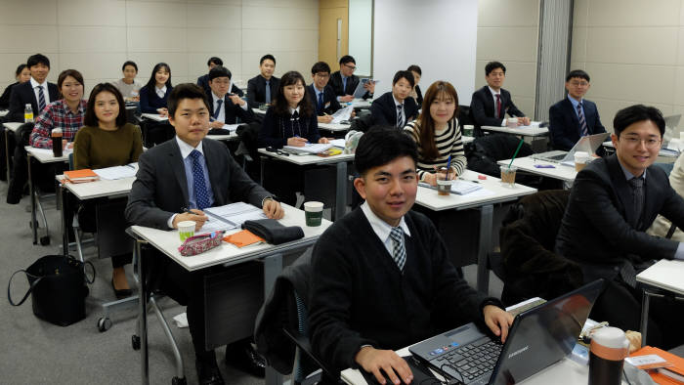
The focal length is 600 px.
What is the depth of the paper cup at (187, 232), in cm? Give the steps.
Opposite edges: (183, 221), (183, 242)
Real size ≈ 9.2 cm
Size in pixels = 242 - 221 = 21 px
Depth = focal length * real size / size in pixels = 600 * 9.2 / 21 = 262.9 cm
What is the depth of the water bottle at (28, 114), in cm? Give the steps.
Opposite edges: (28, 103), (29, 122)
Real size ≈ 20.5 cm
Size in pixels = sqrt((29 - 28)^2 + (122 - 103)^2) = 19 px
Depth = focal length * real size / size in pixels = 600 * 20.5 / 19 = 647.4 cm
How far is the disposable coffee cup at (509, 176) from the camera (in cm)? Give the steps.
Opposite edges: (508, 167), (508, 187)
Real size ≈ 13.0 cm
Size in pixels = 187 - 167 = 20 px
Depth = focal length * real size / size in pixels = 600 * 13.0 / 20 = 390.0 cm
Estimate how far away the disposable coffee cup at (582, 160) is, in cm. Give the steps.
Opposite edges: (578, 151), (578, 172)
Real size ≈ 15.0 cm
Size in pixels = 172 - 151 = 21 px
Depth = focal length * real size / size in pixels = 600 * 15.0 / 21 = 428.6 cm
